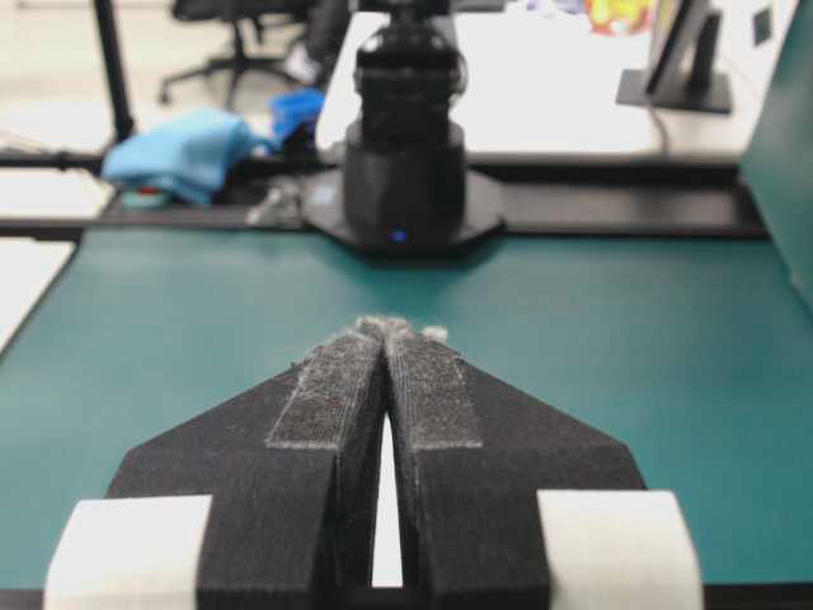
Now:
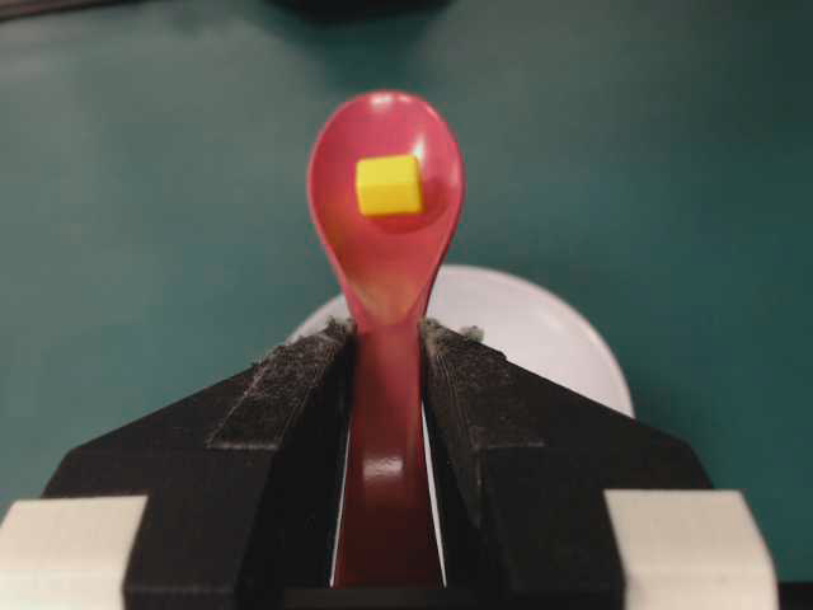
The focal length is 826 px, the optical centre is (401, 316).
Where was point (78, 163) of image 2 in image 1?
[166, 330]
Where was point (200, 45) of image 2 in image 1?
[277, 267]
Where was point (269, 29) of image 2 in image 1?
[333, 265]
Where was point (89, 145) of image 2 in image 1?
[177, 320]
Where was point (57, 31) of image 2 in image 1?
[167, 241]
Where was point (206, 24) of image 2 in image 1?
[284, 254]
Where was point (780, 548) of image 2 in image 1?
out of view
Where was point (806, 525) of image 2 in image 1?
out of view
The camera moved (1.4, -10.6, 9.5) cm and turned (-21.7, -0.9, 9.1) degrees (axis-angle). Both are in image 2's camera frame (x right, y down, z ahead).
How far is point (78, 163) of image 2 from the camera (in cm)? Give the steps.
In image 1: (166, 330)
Lens distortion: small
Corrected for the turn = (166, 330) rotated by (21.7, 0.9, -9.1) degrees = (146, 45)
Shift in y = 45 - 163 = -118 px
Pixels from centre = 45 - 316 = -271 px
Depth = (focal length · move down - pixels from centre · move ahead) / shift = (826 · (-10.6) - (-271) · 9.5) / (-118) = (-8755.6 - (-2574.5)) / (-118) = -6181.1 / (-118) = 52.4 cm
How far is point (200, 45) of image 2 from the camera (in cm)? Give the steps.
In image 1: (277, 267)
Lens distortion: small
Corrected for the turn = (277, 267) rotated by (21.7, 0.9, -9.1) degrees = (246, -46)
Shift in y = -46 - 45 = -91 px
Pixels from centre = -46 - 316 = -362 px
Depth = (focal length · move down - pixels from centre · move ahead) / shift = (826 · (-10.6) - (-362) · 9.5) / (-91) = (-8755.6 - (-3439)) / (-91) = -5316.6 / (-91) = 58.4 cm
